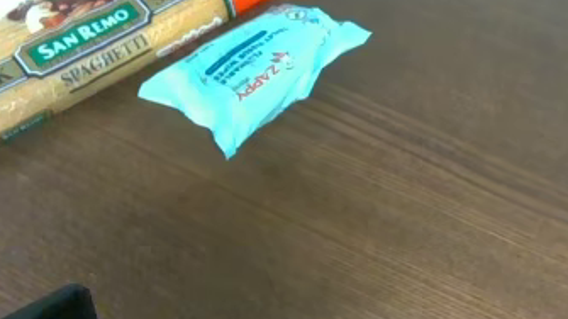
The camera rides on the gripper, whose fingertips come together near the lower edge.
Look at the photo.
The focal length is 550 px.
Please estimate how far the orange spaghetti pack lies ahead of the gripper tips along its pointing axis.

246 millimetres

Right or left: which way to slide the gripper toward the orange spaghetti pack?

left

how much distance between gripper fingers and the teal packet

250 millimetres

